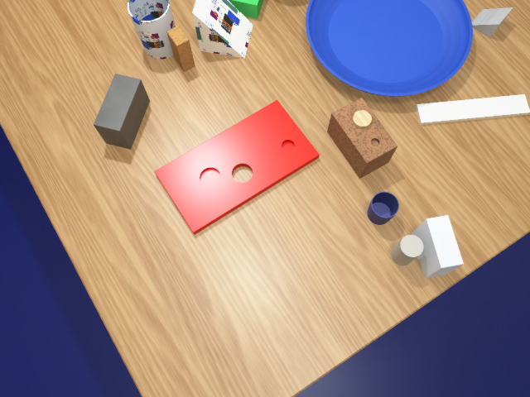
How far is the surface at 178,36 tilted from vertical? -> 90°
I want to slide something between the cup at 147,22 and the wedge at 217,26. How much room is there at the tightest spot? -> 0.03 meters
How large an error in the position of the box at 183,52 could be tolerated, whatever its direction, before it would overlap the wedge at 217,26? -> 0.02 meters
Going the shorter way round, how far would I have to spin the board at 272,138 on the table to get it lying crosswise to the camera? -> 33°
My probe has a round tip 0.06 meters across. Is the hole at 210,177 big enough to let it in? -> no
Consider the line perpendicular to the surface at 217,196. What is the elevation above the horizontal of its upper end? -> 90°
